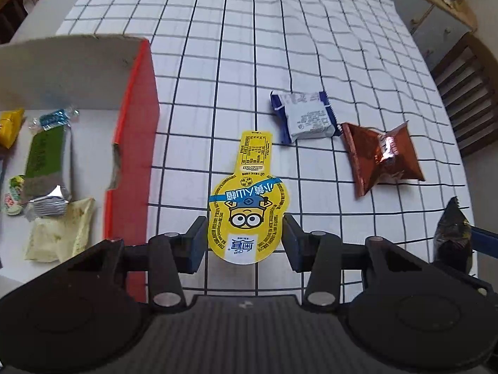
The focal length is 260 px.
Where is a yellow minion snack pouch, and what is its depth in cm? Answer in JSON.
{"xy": [247, 206], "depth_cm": 15.3}
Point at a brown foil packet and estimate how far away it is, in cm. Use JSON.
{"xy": [381, 153], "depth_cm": 25.8}
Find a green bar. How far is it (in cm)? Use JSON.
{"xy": [44, 156], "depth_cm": 18.8}
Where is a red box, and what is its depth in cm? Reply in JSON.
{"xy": [135, 142], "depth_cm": 18.1}
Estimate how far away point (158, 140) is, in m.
0.262
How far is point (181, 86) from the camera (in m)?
0.292
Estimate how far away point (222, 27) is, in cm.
34.4
